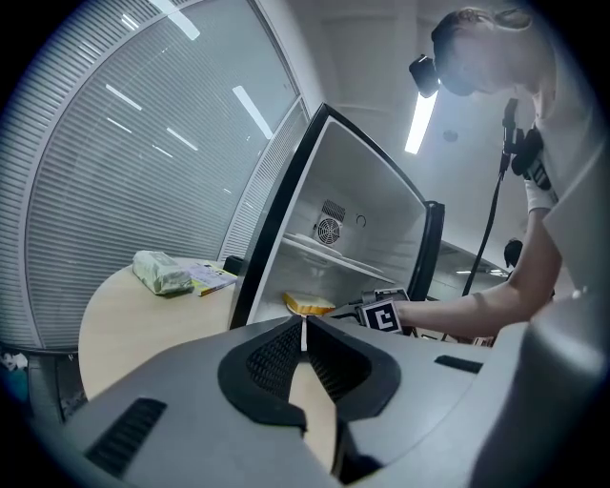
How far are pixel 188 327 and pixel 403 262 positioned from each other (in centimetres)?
55.0

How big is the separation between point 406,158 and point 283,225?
3264 millimetres

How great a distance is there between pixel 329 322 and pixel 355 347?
3.3 centimetres

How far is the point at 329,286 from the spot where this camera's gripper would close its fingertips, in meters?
0.395

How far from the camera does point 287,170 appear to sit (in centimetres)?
19.2

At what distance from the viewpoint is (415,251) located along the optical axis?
1.158ft

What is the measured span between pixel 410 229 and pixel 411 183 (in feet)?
0.457

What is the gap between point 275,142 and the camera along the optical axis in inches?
42.04

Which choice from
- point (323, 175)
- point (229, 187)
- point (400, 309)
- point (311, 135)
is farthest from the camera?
point (229, 187)

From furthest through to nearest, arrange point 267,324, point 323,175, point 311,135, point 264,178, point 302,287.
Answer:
point 264,178 → point 302,287 → point 323,175 → point 311,135 → point 267,324

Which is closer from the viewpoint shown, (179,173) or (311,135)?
(311,135)

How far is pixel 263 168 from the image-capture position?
104.7 centimetres

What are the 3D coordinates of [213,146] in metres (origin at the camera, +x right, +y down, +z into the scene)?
(-0.526, -0.577, 0.639)

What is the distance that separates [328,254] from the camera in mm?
280

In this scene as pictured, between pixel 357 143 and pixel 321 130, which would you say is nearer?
pixel 321 130

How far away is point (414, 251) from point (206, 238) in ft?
3.420

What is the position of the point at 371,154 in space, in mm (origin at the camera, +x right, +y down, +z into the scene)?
(139, -196, 260)

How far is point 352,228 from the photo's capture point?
506mm

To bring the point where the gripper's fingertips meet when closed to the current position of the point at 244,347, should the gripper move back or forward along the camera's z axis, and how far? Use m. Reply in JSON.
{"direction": "back", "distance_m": 0.048}

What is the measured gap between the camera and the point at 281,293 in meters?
0.416

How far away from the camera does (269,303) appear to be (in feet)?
1.172

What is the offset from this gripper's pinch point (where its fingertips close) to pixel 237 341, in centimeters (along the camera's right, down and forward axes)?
(-4.5, -0.2, -4.4)

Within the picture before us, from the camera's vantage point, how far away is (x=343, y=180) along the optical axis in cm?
38.6

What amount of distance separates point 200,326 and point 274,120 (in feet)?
4.666

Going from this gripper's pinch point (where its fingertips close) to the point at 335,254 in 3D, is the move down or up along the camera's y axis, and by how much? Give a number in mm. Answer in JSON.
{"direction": "up", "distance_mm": 38}

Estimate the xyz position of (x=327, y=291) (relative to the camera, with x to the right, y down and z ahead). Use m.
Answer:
(0.076, 0.153, 0.487)

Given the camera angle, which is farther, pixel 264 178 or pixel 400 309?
pixel 264 178
